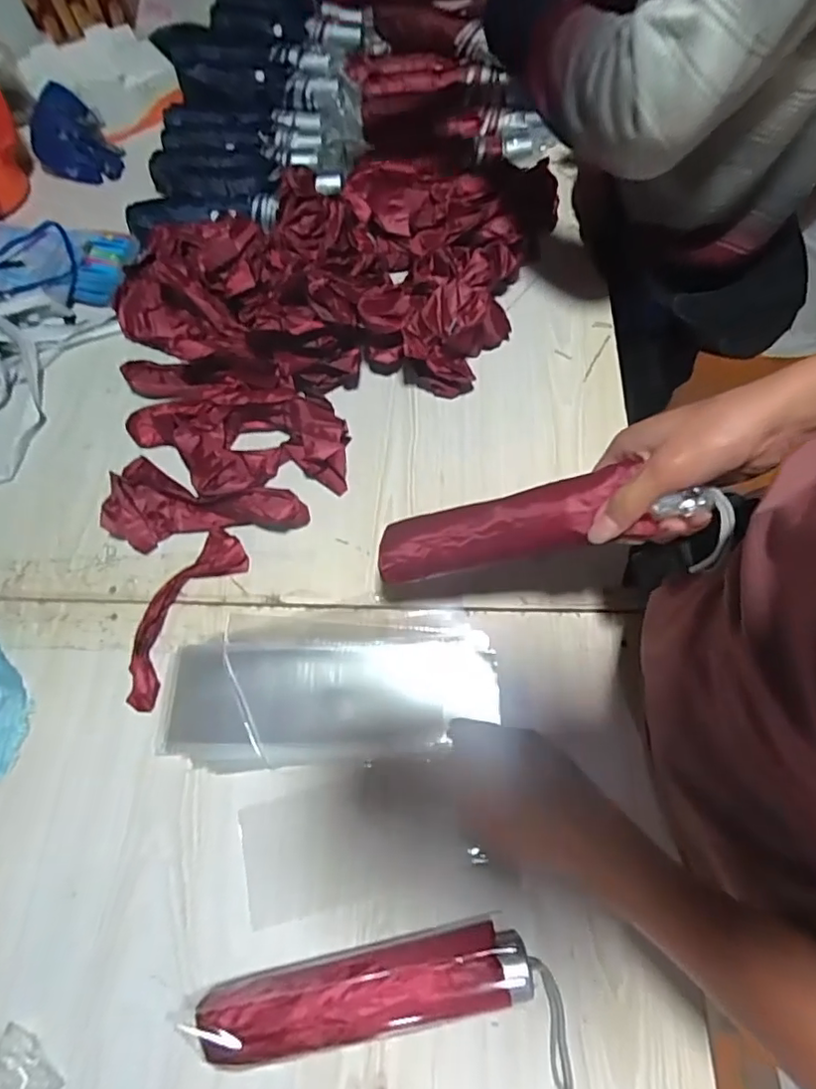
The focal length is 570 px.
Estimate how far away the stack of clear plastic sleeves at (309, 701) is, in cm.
53.0
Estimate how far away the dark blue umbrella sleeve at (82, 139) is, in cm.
83.6
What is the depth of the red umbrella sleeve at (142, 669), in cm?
56.1
